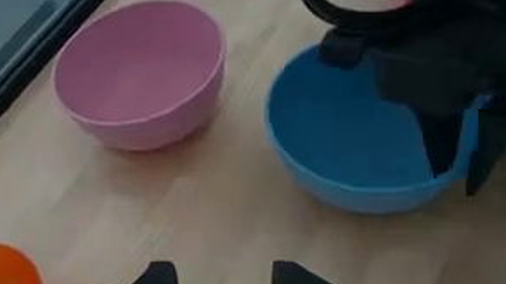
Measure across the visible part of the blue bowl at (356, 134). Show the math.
Physical span: about 13.7 cm
Edge pixels: (268, 105), (467, 171)
Apparent span = sqrt((467 - 268)^2 + (171 - 105)^2) = 210 px
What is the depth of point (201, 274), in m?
0.425
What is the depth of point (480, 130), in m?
0.319
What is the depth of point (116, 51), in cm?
52.2
